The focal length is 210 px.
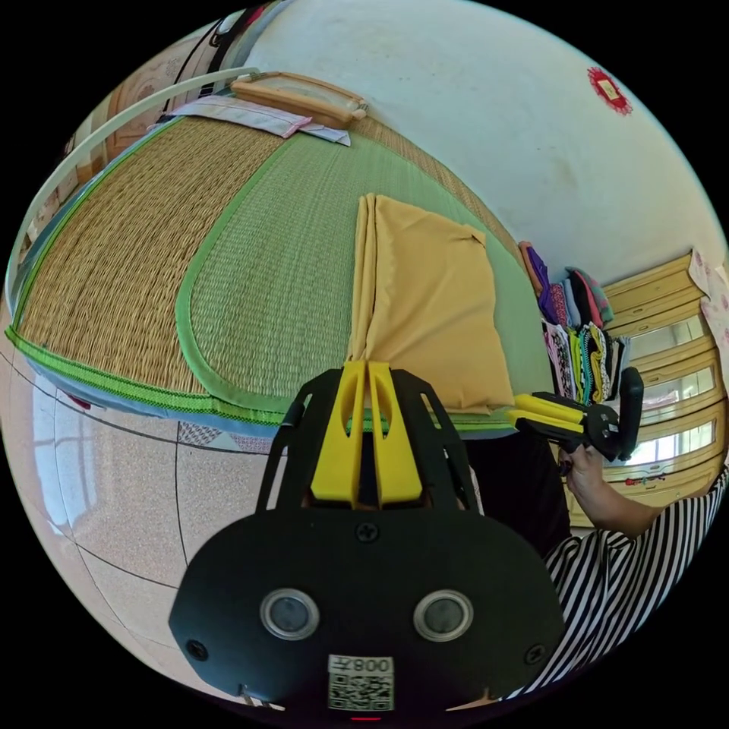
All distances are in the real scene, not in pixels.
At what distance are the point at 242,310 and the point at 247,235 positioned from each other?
135 mm

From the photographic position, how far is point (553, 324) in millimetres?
1245

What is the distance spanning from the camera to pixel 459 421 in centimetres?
42.7

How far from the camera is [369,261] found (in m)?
0.351

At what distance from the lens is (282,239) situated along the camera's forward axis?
0.294m

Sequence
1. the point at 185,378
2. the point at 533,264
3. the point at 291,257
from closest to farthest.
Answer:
1. the point at 185,378
2. the point at 291,257
3. the point at 533,264

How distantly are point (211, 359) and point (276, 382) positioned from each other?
0.277ft

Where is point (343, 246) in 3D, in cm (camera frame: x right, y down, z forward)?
(-4.3, -23.5, 36.0)

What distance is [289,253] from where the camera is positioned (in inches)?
11.70

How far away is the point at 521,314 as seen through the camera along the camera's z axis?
86.3cm

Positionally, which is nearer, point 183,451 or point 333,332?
point 333,332

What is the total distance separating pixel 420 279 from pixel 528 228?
5.508 feet

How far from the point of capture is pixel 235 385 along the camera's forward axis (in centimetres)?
22.0

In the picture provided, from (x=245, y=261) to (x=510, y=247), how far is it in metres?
1.666

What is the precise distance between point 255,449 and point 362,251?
0.914 meters

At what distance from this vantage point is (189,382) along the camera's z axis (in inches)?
7.59

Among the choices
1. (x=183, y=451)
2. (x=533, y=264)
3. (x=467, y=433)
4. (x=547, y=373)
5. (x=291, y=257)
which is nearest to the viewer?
(x=291, y=257)

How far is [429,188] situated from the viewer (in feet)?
2.153

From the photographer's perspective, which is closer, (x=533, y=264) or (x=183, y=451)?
(x=183, y=451)

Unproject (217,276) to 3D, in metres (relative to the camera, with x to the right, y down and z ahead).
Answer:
(-0.200, -0.127, 0.228)

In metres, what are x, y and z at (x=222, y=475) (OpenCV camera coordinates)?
(-0.650, 0.467, 0.757)

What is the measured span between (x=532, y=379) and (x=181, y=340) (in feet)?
3.707

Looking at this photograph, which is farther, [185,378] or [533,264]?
[533,264]
